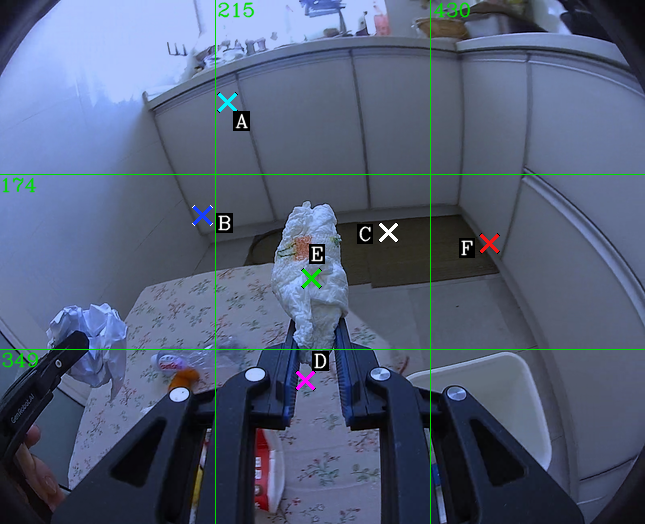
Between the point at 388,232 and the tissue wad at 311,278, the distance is 93.8 cm.
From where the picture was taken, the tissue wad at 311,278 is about 12.2 cm away.
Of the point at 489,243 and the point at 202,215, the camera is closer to the point at 489,243.
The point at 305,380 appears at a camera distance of 33.3 cm.
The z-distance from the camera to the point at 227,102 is 71.6 cm.
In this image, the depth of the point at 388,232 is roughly 100.0 cm.
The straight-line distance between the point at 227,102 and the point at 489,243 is 106.1 cm.
